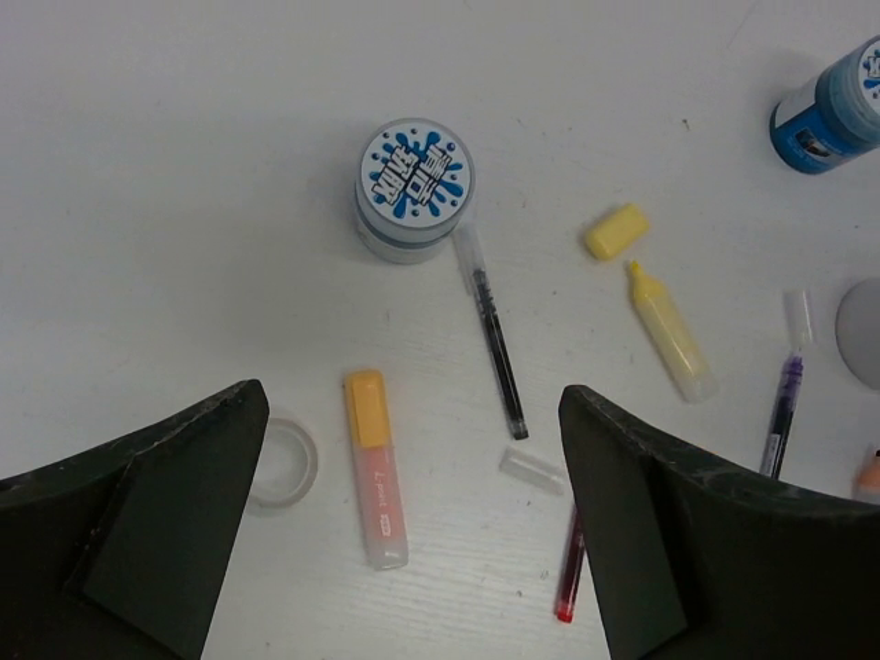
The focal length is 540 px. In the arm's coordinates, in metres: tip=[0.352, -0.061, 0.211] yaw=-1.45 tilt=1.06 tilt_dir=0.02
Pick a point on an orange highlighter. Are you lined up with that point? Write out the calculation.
Orange highlighter: pixel (365, 385)
Where the gripper would land if lowered straight down: (371, 412)
Error right in the image ~ -0.004 m
Error up in the image ~ 0.017 m
Image right, in the arm's axes = (cos(yaw), sin(yaw)) = (cos(-1.45), sin(-1.45)) = (0.121, -0.993)
Image up, in the arm's axes = (-sin(yaw), cos(yaw)) = (0.993, 0.121)
Move = error right * image right + error up * image up = -0.004 * (0.121, -0.993) + 0.017 * (0.993, 0.121) = (0.016, 0.006) m
Goal = tip + move = (0.352, -0.061) + (0.016, 0.006) = (0.368, -0.055) m
Length of the move = sqrt(0.016**2 + 0.006**2) = 0.017 m
Lined up (within 0.02 m)? 0.017 < 0.02, so yes
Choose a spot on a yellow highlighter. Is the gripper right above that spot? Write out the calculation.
Yellow highlighter: pixel (685, 363)
Where the gripper would land if lowered straight down: (371, 412)
Error right in the image ~ 0.206 m
Error up in the image ~ 0.034 m
Image right, in the arm's axes = (cos(yaw), sin(yaw)) = (cos(-1.45), sin(-1.45)) = (0.121, -0.993)
Image up, in the arm's axes = (-sin(yaw), cos(yaw)) = (0.993, 0.121)
Move = error right * image right + error up * image up = 0.206 * (0.121, -0.993) + 0.034 * (0.993, 0.121) = (0.059, -0.200) m
Goal = tip + move = (0.352, -0.061) + (0.059, -0.200) = (0.411, -0.261) m
Length of the move = sqrt(0.059**2 + (-0.200)**2) = 0.209 m
Lined up (within 0.02 m)? 0.209 >= 0.02, so no
